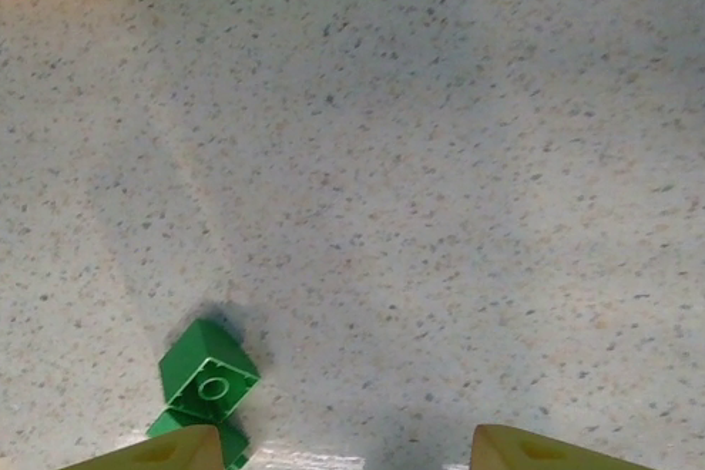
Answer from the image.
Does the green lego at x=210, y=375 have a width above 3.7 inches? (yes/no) no
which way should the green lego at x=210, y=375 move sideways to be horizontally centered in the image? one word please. right
